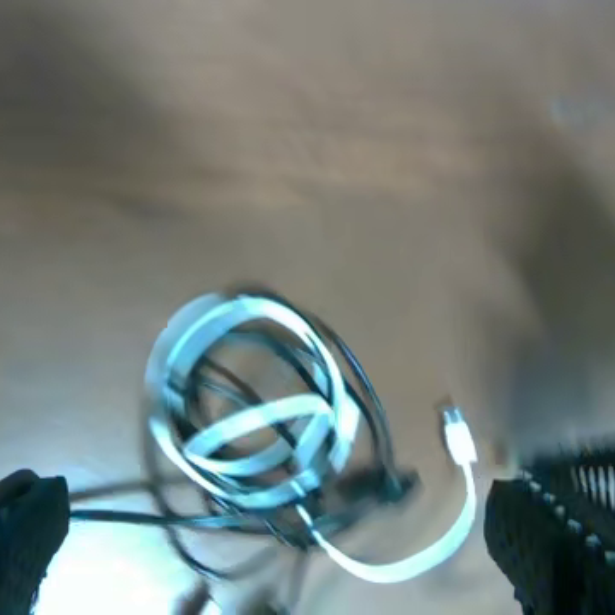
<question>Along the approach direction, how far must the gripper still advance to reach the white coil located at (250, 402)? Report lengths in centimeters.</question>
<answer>approx. 15.4 cm</answer>
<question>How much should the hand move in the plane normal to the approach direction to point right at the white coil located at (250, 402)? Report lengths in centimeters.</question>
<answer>left 1.5 cm, down 9.0 cm</answer>
